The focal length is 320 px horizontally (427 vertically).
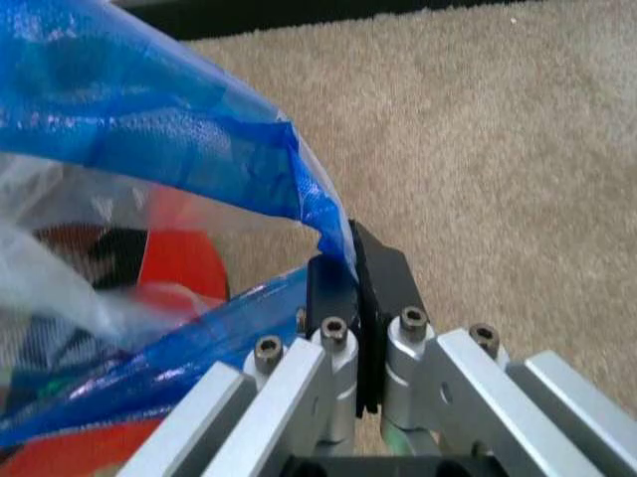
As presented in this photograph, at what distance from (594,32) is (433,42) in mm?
180

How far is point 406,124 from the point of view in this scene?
1.197 ft

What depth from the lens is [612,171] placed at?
31.7 cm

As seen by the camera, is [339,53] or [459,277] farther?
[339,53]

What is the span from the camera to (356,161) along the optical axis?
1.180 ft

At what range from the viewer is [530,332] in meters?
0.284

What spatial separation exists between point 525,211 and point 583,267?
0.062 meters

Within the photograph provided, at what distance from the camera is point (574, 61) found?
360 millimetres

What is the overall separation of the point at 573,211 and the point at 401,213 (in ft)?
0.543

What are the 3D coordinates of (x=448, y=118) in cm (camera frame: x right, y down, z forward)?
(15.1, -10.3, 36.0)

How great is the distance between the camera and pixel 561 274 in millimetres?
295

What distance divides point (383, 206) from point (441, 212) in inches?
2.30

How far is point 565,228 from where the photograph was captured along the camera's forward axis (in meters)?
0.307

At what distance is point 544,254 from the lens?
30.2 centimetres

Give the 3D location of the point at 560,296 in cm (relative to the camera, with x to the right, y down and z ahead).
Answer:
(22.6, 3.8, 28.9)

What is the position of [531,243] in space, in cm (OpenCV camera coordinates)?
(21.1, 0.2, 30.7)

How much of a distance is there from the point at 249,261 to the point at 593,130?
1.231ft

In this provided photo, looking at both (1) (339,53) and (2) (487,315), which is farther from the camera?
(1) (339,53)

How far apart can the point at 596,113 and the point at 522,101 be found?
2.88 inches

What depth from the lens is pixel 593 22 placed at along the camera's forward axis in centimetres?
37.1

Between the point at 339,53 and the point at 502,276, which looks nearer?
the point at 502,276
